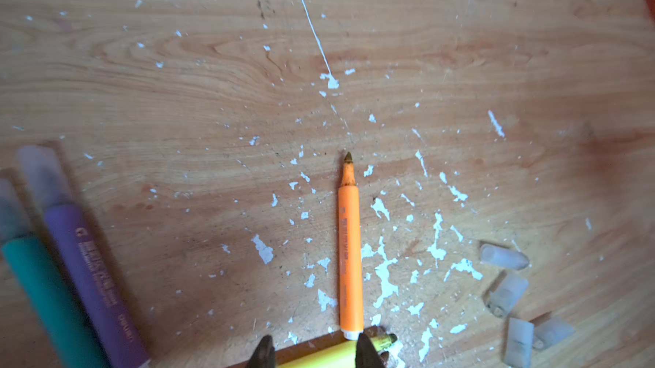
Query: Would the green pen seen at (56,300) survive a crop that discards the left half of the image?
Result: no
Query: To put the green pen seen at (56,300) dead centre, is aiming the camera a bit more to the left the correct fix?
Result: yes
